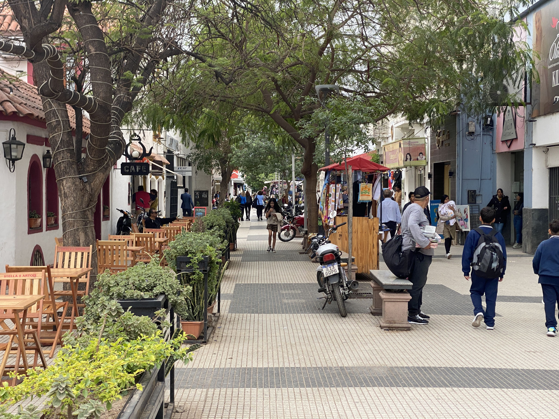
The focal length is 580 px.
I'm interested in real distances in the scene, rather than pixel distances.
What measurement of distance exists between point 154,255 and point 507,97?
11.4 metres

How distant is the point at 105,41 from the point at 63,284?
4.31 meters

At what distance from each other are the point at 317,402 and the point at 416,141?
20603 millimetres

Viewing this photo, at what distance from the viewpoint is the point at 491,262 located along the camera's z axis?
292 inches

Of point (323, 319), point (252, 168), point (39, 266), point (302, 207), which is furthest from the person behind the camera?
point (252, 168)

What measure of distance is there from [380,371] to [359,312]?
3.12 metres

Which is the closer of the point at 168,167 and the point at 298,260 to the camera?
the point at 298,260

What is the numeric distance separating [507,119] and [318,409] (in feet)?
50.5

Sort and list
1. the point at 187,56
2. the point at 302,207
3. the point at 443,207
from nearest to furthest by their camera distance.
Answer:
the point at 187,56, the point at 443,207, the point at 302,207

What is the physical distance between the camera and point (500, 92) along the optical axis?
15047 millimetres

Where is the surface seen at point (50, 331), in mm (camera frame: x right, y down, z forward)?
(-2890, 1536, 7312)

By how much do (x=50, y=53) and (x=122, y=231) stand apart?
1350 cm

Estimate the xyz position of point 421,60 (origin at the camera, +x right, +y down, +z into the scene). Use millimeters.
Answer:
(3389, -3559, 13867)

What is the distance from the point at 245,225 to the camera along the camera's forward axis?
109 feet

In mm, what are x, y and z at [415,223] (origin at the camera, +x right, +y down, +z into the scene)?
(1839, 190, 7844)

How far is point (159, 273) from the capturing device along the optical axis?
5.09 metres

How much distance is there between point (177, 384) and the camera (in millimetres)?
5473

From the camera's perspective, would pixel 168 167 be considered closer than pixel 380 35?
No

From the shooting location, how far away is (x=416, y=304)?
8164 mm

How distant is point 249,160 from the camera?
33.9 metres

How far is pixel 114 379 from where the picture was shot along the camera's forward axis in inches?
107

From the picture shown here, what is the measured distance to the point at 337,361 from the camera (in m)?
6.20

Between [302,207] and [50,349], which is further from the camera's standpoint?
[302,207]
